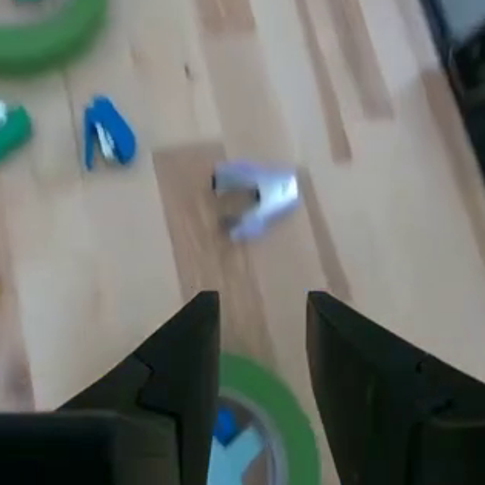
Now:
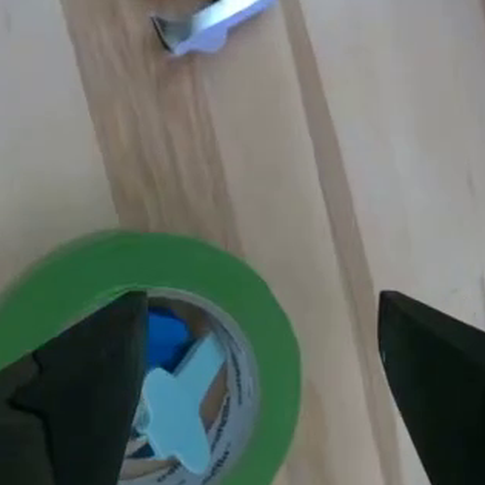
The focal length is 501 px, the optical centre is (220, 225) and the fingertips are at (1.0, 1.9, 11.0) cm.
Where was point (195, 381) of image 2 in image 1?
[240, 456]
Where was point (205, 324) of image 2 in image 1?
[249, 420]
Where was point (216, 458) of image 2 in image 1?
out of view
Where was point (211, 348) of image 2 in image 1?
[253, 435]
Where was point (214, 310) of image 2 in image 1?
[255, 408]
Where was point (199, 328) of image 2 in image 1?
[244, 421]
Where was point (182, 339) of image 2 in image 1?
[232, 427]
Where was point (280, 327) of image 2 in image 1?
[302, 424]
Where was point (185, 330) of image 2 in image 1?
[234, 421]
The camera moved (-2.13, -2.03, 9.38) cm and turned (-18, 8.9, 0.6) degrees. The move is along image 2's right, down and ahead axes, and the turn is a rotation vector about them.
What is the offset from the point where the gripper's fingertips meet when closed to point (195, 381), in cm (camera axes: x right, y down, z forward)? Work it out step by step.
In image 1: (240, 456)
Lens distortion: small
Corrected for the turn = (240, 456) rotated by (18, -8.9, -0.6) degrees = (164, 285)
Disparity in y = 285 - 381 = -96 px
Pixels from centre = 285 - 225 = 60 px
Depth = (focal length * move down - pixels from centre * move ahead) / disparity = (501 * (-2.03) - 60 * 9.38) / (-96) = (-1017.03 - 562.8) / (-96) = -1579.83 / (-96) = 16.5 cm
Right of the camera = (x - centre x) * depth / focal length = (195 - 220) * 16.5 / 501 = -0.8 cm
Down from the camera = (y - centre y) * depth / focal length = (381 - 225) * 16.5 / 501 = 5.1 cm
Offset = (right, down, depth) - fingertips = (-0.8, 5.1, 16.5) - (1.0, 1.9, 11.0) = (-1.8, 3.2, 5.5) cm
Between the fingers? no
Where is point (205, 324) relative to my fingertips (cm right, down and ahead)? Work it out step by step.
In image 1: (249, 420)
Lens distortion: small
Corrected for the turn = (249, 420) rotated by (18, -8.9, -0.6) degrees = (172, 254)
Disparity in y = 254 - 324 = -70 px
Pixels from centre = 254 - 225 = 29 px
Depth = (focal length * move down - pixels from centre * move ahead) / disparity = (501 * (-2.03) - 29 * 9.38) / (-70) = (-1017.03 - 272.02) / (-70) = -1289.05 / (-70) = 18.4 cm
Right of the camera = (x - centre x) * depth / focal length = (205 - 220) * 18.4 / 501 = -0.6 cm
Down from the camera = (y - centre y) * depth / focal length = (324 - 225) * 18.4 / 501 = 3.6 cm
Offset = (right, down, depth) - fingertips = (-0.6, 3.6, 18.4) - (1.0, 1.9, 11.0) = (-1.6, 1.7, 7.4) cm
Between the fingers? no
